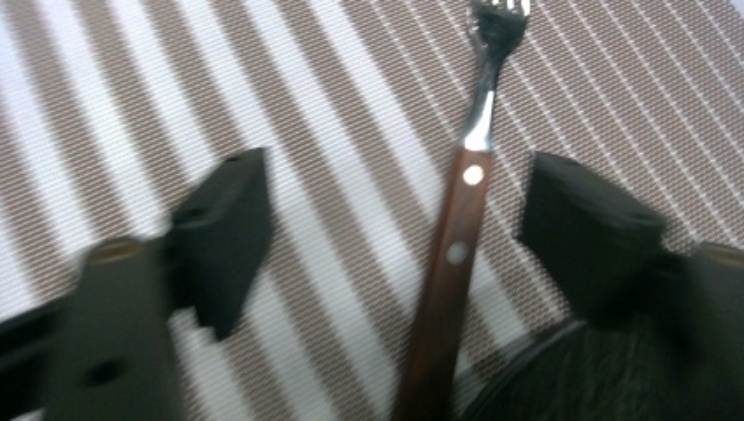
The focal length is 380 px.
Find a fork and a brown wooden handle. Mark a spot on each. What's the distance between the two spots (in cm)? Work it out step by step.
Fork: pixel (441, 342), depth ≈ 11.6 cm
Brown wooden handle: pixel (422, 399), depth ≈ 11.2 cm
Offset in the image plane ≈ 1.7 cm
Depth offset = 11.6 - 11.2 = 0.4 cm
Distance = sqrt(offset in the image plane^2 + depth offset^2) = sqrt(1.7^2 + 0.4^2) = 1.7 cm
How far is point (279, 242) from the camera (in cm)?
12.3
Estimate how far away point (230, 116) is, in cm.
13.1
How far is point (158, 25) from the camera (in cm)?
13.5
